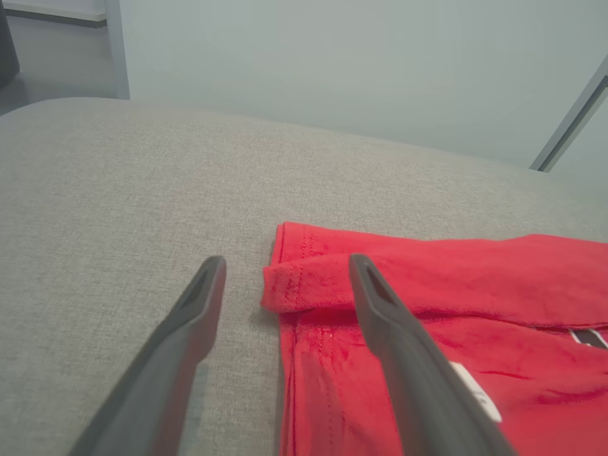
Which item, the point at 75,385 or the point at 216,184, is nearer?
the point at 75,385

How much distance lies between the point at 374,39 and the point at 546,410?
58.9 cm

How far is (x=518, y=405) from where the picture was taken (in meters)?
0.14

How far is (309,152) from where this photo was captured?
0.33 meters

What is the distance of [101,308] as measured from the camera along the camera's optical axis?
0.15 m

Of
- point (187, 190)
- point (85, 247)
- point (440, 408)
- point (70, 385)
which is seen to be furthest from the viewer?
point (187, 190)

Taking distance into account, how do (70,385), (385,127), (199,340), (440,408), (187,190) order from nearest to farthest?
(440,408), (199,340), (70,385), (187,190), (385,127)

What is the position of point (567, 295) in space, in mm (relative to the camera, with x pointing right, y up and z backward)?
(163, -42, -196)

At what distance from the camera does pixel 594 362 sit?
17.4 centimetres

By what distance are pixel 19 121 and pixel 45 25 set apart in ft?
8.51

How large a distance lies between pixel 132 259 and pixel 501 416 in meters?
0.20

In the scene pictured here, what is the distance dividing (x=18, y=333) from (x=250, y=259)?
0.12m

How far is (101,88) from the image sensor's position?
1474 millimetres

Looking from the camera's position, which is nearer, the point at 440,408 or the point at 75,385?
the point at 440,408

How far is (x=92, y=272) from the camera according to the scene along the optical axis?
166 millimetres

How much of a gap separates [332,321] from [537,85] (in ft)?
2.41

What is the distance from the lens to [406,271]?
185 mm

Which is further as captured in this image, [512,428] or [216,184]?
[216,184]

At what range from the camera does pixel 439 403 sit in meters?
0.06

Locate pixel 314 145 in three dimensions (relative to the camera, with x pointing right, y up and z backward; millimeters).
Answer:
(11, 89, -340)

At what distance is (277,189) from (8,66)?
180.1 cm

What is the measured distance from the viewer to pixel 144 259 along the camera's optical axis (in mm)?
178

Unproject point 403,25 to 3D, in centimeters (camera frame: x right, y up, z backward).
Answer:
(17.4, 35.8, -54.3)
